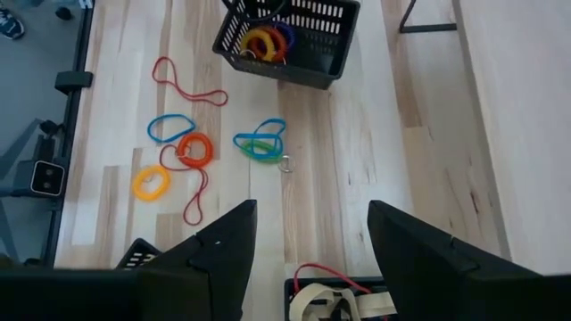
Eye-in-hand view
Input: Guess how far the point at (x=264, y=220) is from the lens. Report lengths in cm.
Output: 39.3 cm
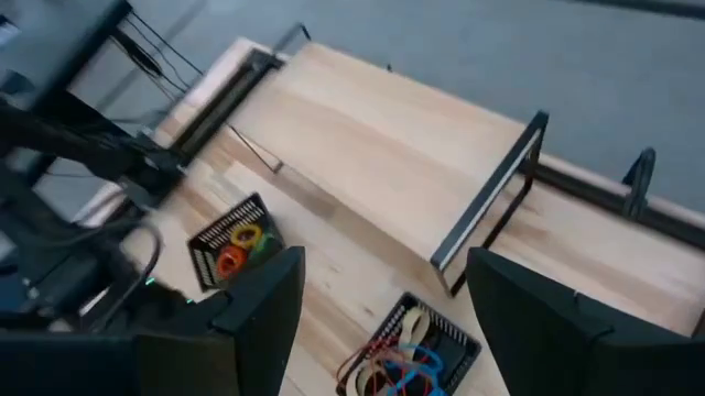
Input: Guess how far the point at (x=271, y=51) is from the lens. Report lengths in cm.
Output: 84.5 cm
